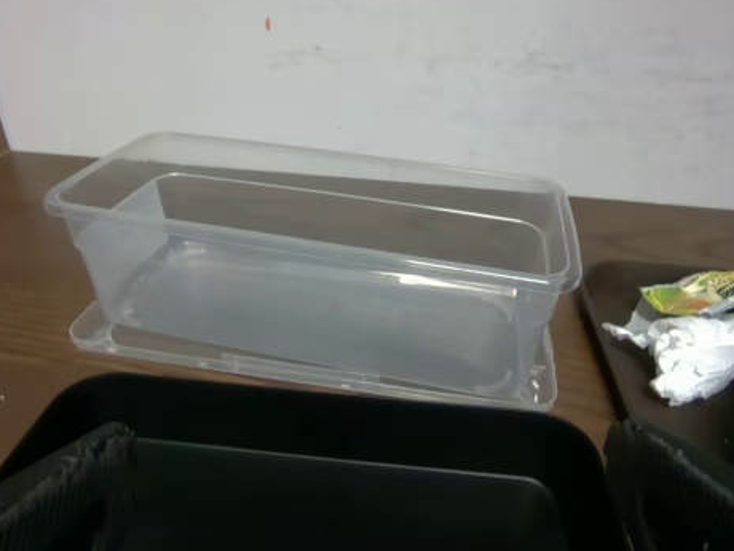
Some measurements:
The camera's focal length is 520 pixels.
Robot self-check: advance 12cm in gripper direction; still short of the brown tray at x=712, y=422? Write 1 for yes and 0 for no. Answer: 1
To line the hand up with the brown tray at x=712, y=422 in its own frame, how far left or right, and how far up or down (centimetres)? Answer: The sideways and vertical offset from the gripper's axis to the brown tray at x=712, y=422 is 20.8cm to the right and 15.1cm down.
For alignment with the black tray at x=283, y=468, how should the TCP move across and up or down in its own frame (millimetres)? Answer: In the end effector's frame, pointing the fingers straight at the black tray at x=283, y=468 calls for a shift of 46mm to the left and 146mm down.
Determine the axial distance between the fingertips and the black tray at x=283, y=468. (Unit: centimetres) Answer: That'd be 12.8cm.
